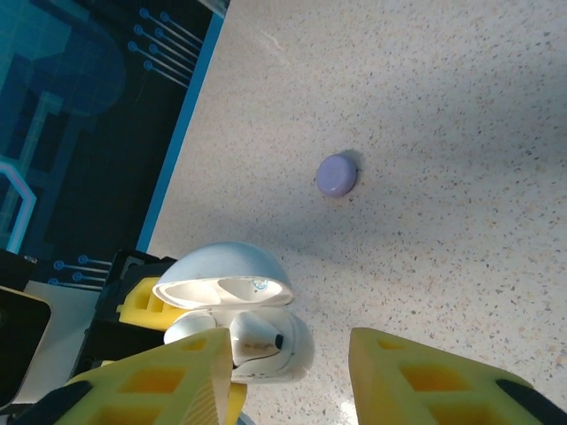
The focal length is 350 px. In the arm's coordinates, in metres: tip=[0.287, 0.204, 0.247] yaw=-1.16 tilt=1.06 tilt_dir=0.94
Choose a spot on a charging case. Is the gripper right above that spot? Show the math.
Charging case: at (225, 279)
Where the gripper would land: (305, 345)
Error right in the picture: about -0.014 m
Error up in the picture: about 0.019 m
Picture right, in the arm's axes = (cos(yaw), sin(yaw)) = (cos(-1.16), sin(-1.16)) = (0.399, -0.917)
Picture up, in the arm's axes = (-sin(yaw), cos(yaw)) = (0.917, 0.399)
Move = error right * picture right + error up * picture up = -0.014 * (0.399, -0.917) + 0.019 * (0.917, 0.399) = (0.012, 0.020) m
Goal = tip + move = (0.287, 0.204) + (0.012, 0.020) = (0.299, 0.224) m
Distance to move = sqrt(0.012^2 + 0.020^2) = 0.023 m
Lined up (within 0.02 m)? 0.023 >= 0.02, so no
